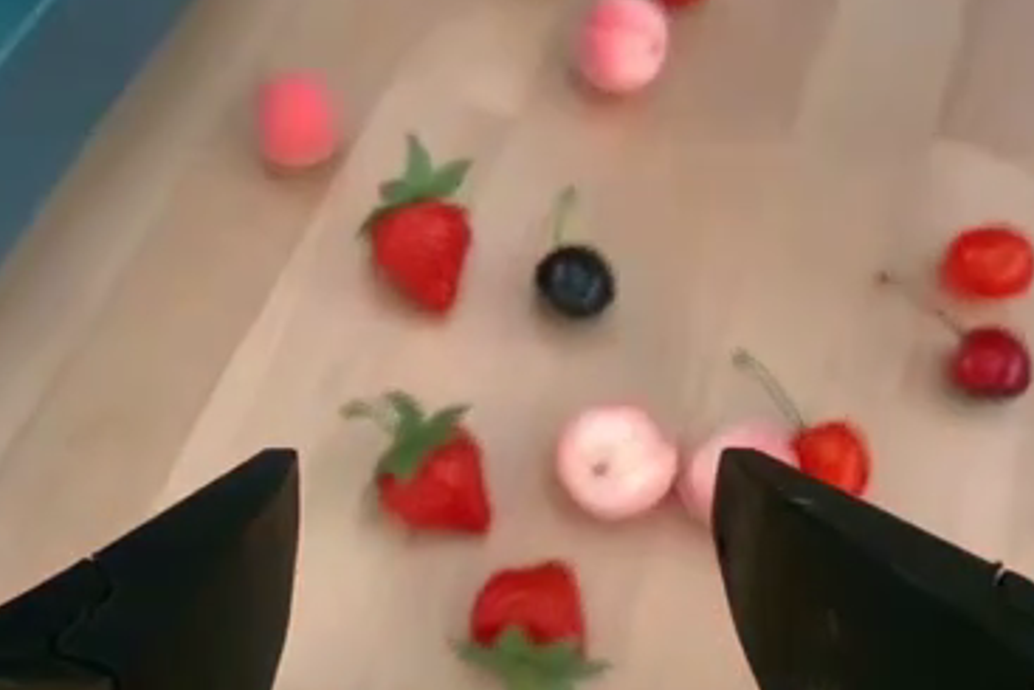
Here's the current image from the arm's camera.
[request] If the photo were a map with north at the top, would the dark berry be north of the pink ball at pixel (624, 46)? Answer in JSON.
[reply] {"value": "no"}
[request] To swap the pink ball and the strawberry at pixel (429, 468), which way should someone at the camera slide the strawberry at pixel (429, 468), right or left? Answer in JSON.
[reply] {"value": "right"}
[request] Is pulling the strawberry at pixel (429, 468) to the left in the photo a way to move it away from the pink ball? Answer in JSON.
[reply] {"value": "yes"}
